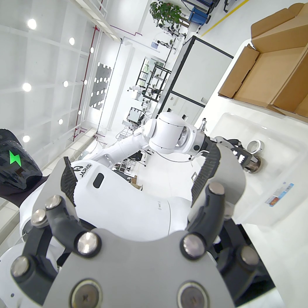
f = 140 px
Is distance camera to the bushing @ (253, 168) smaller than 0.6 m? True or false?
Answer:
True.
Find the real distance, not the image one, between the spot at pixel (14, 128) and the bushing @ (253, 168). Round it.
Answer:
About 5.1 m.
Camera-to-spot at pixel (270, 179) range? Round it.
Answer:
About 0.4 m.
